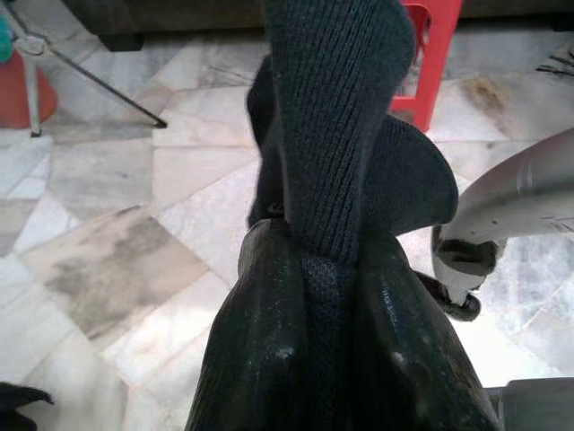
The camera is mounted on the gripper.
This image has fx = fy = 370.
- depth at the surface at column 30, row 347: 86 centimetres
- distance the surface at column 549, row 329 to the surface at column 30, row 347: 119 centimetres
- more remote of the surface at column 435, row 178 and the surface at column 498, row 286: the surface at column 498, row 286
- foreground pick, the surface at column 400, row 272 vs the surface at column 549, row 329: the surface at column 400, row 272
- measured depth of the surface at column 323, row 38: 7 centimetres
